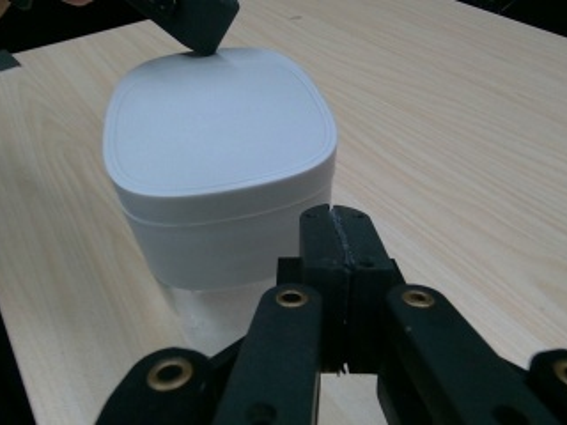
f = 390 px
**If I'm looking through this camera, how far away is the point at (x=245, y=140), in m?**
Estimated at 0.124 meters.

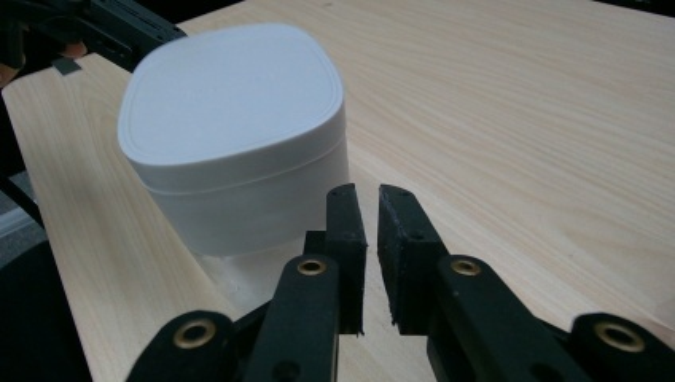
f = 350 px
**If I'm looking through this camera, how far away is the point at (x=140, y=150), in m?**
Estimated at 0.102 meters.

